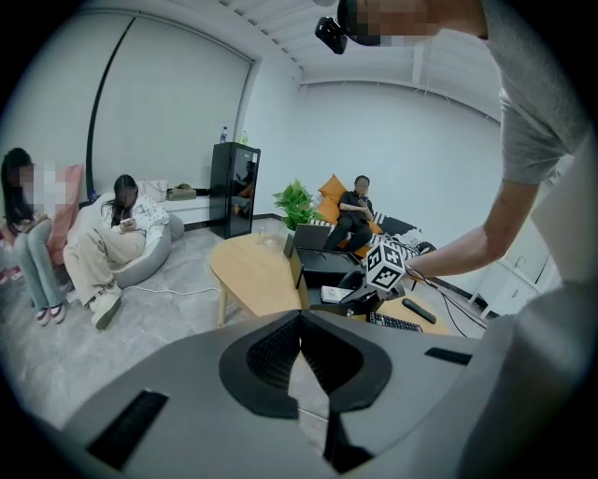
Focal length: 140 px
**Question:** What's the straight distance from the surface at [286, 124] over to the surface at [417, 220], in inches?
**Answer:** 104.0

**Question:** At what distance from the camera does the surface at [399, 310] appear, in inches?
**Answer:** 16.1

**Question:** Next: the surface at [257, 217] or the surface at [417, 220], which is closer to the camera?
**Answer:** surface at [417, 220]

